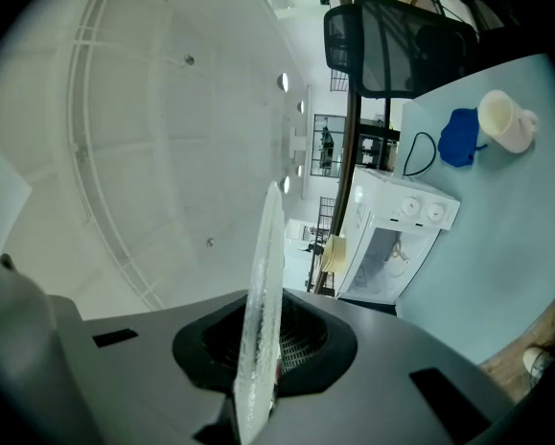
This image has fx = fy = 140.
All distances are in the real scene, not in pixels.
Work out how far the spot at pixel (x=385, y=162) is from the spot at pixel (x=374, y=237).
47.0 centimetres
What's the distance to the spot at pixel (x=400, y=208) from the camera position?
28.0 centimetres
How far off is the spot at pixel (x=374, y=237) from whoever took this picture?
61.6 centimetres
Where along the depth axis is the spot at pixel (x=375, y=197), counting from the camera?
30.4 centimetres
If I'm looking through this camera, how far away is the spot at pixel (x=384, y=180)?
27.6 centimetres
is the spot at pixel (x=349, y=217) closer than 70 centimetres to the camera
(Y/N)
Y
